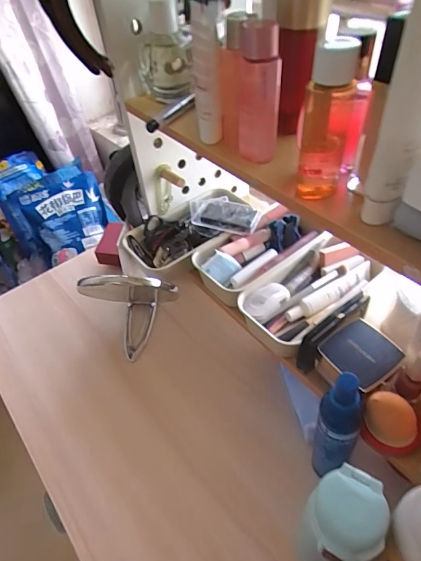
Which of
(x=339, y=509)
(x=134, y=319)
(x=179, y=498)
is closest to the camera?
(x=339, y=509)

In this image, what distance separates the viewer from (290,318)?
48.8 centimetres

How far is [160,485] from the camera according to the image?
0.500 meters

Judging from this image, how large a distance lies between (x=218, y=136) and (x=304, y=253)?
0.225 m

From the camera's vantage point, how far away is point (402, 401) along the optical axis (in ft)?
1.232

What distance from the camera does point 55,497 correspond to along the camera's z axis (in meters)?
0.486

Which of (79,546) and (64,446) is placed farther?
(64,446)

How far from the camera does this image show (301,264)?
1.740ft

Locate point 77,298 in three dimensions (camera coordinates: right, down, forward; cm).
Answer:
(-23.7, 3.2, 68.3)

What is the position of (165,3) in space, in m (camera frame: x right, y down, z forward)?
(-0.048, -0.300, 0.417)

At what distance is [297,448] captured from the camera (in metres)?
0.492

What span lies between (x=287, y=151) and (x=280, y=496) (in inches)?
15.49

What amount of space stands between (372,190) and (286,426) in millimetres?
355

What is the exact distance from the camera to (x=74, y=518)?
1.537 ft

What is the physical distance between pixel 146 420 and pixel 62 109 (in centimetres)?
88.1

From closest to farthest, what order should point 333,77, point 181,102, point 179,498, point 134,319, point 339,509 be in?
point 333,77 < point 339,509 < point 181,102 < point 179,498 < point 134,319

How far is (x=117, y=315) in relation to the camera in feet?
2.142

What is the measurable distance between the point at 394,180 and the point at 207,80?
0.628 ft

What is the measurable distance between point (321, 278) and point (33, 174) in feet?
2.659

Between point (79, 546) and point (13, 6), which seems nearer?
point (79, 546)

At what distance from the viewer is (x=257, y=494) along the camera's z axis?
0.472m

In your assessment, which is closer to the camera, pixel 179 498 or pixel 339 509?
pixel 339 509

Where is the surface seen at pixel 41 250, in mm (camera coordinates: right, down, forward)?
(-418, -74, 951)
